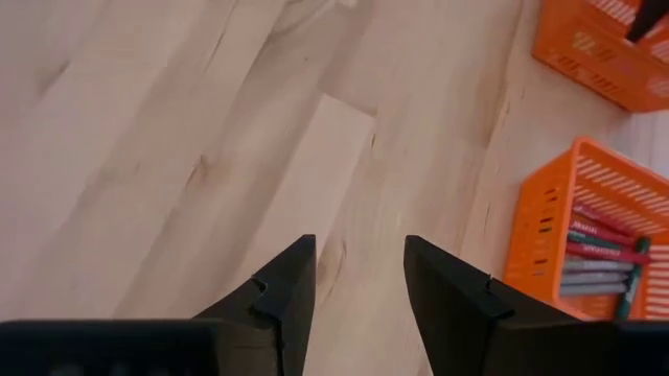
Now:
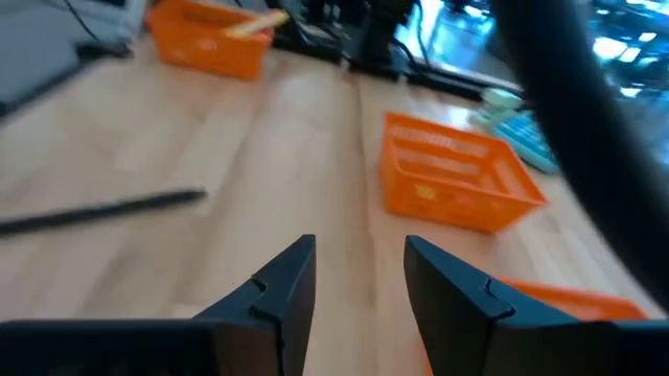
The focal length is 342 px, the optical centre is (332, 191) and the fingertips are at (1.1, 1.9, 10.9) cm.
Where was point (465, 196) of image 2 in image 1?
[624, 59]
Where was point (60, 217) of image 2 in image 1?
out of view
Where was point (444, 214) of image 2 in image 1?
[590, 75]
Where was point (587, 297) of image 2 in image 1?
out of view
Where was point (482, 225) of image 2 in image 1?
[625, 100]
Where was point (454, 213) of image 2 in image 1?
[602, 77]
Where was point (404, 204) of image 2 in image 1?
[551, 50]
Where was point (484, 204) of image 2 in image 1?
[641, 76]
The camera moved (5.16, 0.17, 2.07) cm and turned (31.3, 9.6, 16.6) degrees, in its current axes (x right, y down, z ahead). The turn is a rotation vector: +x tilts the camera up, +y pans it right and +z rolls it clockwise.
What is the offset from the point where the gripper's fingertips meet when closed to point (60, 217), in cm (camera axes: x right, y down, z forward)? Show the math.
Same point in image 1: out of view, so can't triangulate
Depth by eye: about 23.4 cm
Right of the camera: about -18.9 cm
Down from the camera: about 1.8 cm
From the fingertips = (right, down, depth) - fingertips = (-18.9, 1.8, 23.4) - (1.1, 1.9, 10.9) = (-20.0, -0.1, 12.5) cm
Would the fingertips close on that exact spot? no
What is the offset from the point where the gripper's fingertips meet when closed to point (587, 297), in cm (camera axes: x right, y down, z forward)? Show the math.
Same point in image 1: out of view, so can't triangulate
Depth by eye: about 23.2 cm
Right of the camera: about 17.6 cm
Down from the camera: about 7.3 cm
From the fingertips = (right, down, depth) - fingertips = (17.6, 7.3, 23.2) - (1.1, 1.9, 10.9) = (16.5, 5.4, 12.3) cm
Would the fingertips close on that exact spot? no
